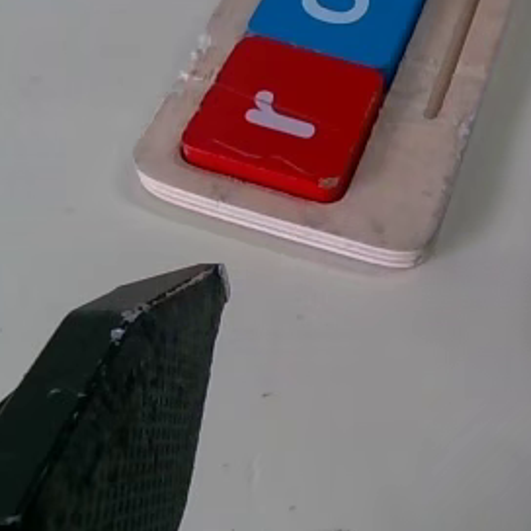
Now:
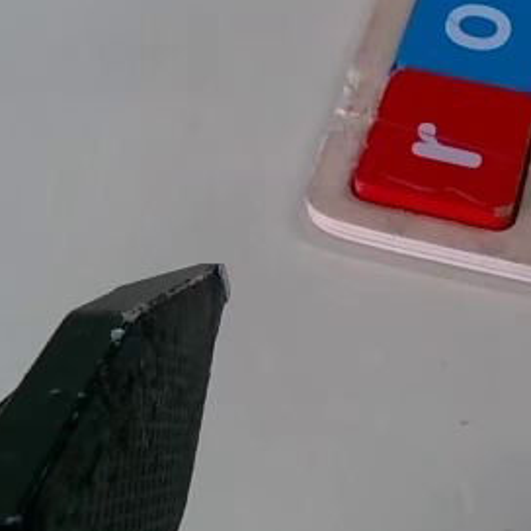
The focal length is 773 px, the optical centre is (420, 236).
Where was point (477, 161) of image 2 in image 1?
[310, 131]
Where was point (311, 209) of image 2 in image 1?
[137, 171]
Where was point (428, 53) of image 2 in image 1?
[280, 23]
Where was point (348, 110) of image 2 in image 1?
[192, 74]
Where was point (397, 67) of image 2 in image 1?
[246, 34]
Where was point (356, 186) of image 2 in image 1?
[184, 149]
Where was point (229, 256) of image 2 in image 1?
[48, 212]
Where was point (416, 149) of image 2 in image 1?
[250, 116]
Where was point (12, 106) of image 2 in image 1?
out of view
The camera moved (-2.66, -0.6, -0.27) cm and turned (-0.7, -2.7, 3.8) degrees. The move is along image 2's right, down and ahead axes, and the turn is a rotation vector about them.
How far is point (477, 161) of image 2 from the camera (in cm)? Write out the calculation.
Same point in image 1: (310, 131)
Lens distortion: small
Corrected for the turn = (310, 131) rotated by (0.7, 2.7, -3.8) degrees = (340, 128)
Parallax in x = 340 − 477 = -137 px
Pixels from centre = 340 − 420 = -80 px
Depth = (focal length × move right − pixels from centre × move ahead) / parallax = (773 × (-2.66) − (-80) × (-0.27)) / (-137) = (-2056.18 − 21.6) / (-137) = -2077.78 / (-137) = 15.2 cm
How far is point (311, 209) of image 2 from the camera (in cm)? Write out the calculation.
Same point in image 1: (137, 171)
Lens distortion: small
Corrected for the turn = (137, 171) rotated by (0.7, 2.7, -3.8) degrees = (173, 180)
Parallax in x = 173 − 311 = -138 px
Pixels from centre = 173 − 420 = -247 px
Depth = (focal length × move right − pixels from centre × move ahead) / parallax = (773 × (-2.66) − (-247) × (-0.27)) / (-138) = (-2056.18 − 66.69) / (-138) = -2122.87 / (-138) = 15.4 cm
